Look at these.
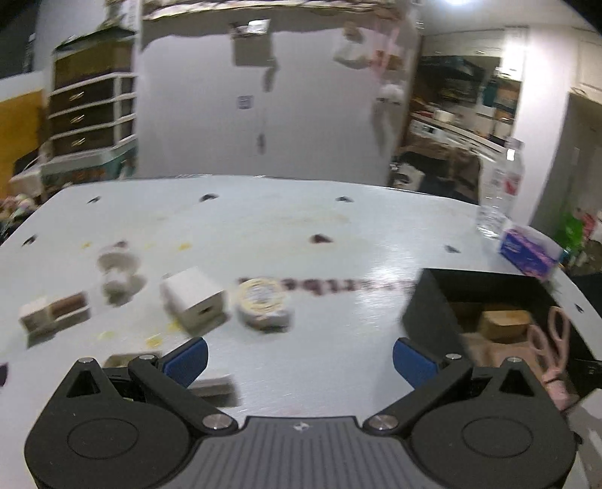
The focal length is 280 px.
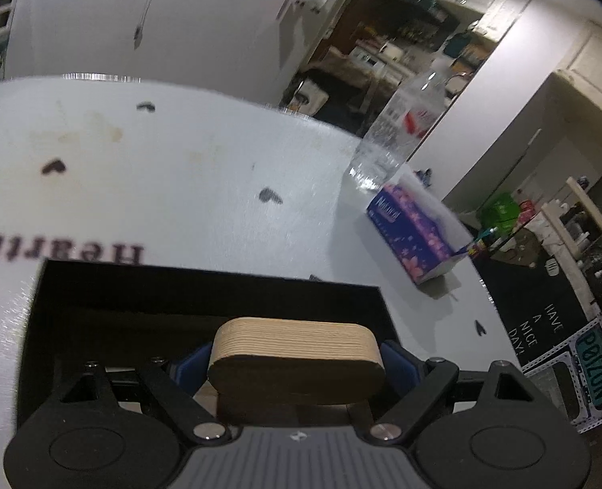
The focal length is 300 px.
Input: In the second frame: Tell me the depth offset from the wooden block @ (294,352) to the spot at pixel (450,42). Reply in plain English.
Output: From the viewpoint, the spot at pixel (450,42) is farther than the wooden block @ (294,352) by approximately 1932 mm.
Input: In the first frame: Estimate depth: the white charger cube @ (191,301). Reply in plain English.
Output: The z-distance from the camera to the white charger cube @ (191,301) is 240 mm.
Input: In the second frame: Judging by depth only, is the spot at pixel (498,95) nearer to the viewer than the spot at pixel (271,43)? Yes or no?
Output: No
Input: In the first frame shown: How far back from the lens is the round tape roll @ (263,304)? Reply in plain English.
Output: From the lens, the round tape roll @ (263,304) is about 264 mm away.
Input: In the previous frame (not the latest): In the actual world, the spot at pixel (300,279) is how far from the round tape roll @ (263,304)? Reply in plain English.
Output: The spot at pixel (300,279) and the round tape roll @ (263,304) sit about 75 mm from each other.
